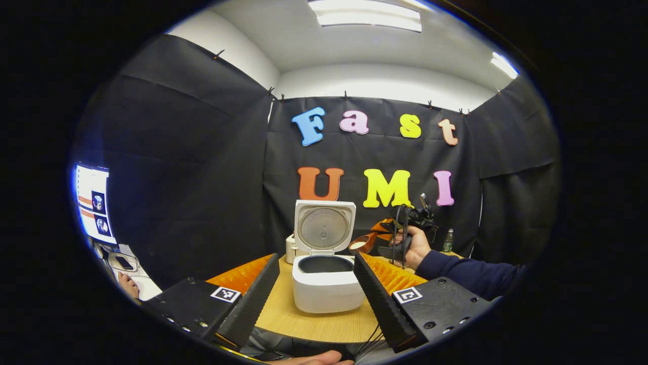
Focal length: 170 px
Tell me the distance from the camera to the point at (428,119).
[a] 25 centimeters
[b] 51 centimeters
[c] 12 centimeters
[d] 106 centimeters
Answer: d
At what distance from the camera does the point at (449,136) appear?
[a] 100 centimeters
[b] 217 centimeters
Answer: a
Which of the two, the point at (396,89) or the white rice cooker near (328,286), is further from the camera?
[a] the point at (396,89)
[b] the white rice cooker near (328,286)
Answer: a
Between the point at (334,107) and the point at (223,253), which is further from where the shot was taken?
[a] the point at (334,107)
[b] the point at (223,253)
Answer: a
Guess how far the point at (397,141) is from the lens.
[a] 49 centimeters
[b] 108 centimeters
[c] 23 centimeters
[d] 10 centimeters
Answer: b
